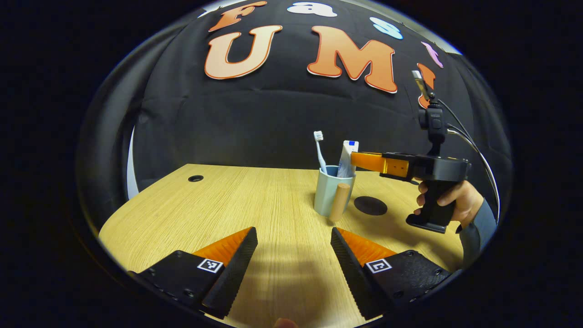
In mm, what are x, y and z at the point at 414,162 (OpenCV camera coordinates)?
(172, -9, 151)

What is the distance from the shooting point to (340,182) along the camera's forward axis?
0.917 ft

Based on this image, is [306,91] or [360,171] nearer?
[306,91]

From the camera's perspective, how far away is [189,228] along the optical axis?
0.24m

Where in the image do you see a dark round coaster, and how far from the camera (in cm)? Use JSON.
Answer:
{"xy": [370, 205], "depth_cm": 36.3}

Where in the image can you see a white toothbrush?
(319, 148)

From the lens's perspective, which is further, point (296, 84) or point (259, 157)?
point (259, 157)

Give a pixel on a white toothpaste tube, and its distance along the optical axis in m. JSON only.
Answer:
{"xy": [348, 159], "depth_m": 0.281}

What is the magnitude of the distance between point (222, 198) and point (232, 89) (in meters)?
0.42

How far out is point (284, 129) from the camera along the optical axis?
0.51 meters

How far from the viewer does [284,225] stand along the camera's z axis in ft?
0.97

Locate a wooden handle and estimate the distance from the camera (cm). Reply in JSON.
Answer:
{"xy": [340, 201], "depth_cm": 26.5}

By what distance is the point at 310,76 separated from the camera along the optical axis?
410mm

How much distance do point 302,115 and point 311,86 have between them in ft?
0.42

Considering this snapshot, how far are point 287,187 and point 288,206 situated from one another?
0.346ft

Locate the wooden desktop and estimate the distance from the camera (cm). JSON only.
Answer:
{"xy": [237, 200], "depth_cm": 37.3}

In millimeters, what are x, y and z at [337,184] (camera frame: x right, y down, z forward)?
(89, 35, 272)

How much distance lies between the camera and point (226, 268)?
67 millimetres

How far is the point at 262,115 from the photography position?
0.48 m

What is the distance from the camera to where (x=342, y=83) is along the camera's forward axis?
42.1 cm

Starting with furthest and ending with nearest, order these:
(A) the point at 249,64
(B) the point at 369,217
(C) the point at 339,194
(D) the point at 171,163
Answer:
(D) the point at 171,163, (A) the point at 249,64, (B) the point at 369,217, (C) the point at 339,194

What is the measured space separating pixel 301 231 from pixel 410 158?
0.840 feet
